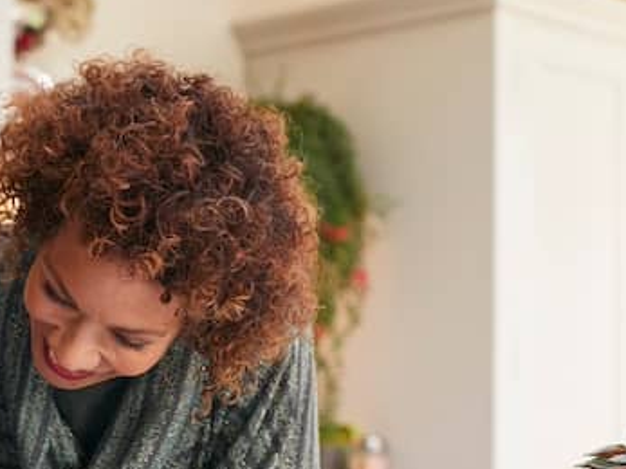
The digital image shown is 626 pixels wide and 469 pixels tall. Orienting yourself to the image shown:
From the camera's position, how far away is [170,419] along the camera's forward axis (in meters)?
1.75

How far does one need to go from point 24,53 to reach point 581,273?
1.32 meters

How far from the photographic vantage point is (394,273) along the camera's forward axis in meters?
4.43

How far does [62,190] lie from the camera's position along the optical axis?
1.68 meters

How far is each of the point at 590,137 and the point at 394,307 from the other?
575mm

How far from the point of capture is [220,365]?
170 cm

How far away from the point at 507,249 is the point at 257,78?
0.79 meters

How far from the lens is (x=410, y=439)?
4361 millimetres

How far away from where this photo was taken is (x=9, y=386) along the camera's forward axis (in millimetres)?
1772

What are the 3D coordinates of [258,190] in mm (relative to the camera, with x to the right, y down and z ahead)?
(-45, -36, 1662)

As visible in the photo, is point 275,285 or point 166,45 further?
point 166,45

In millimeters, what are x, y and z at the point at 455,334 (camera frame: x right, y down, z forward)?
(304, 214, 4303)

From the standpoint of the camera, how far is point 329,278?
4304 mm

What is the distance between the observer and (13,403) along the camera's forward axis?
1764 millimetres

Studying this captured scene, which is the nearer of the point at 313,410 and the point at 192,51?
the point at 313,410

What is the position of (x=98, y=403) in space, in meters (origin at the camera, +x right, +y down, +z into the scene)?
(-0.19, 0.15, 1.81)

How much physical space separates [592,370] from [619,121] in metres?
0.57

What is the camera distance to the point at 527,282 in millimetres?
4312

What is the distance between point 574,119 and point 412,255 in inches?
18.3

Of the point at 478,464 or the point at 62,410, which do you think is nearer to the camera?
the point at 62,410

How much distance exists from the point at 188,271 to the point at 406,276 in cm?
281
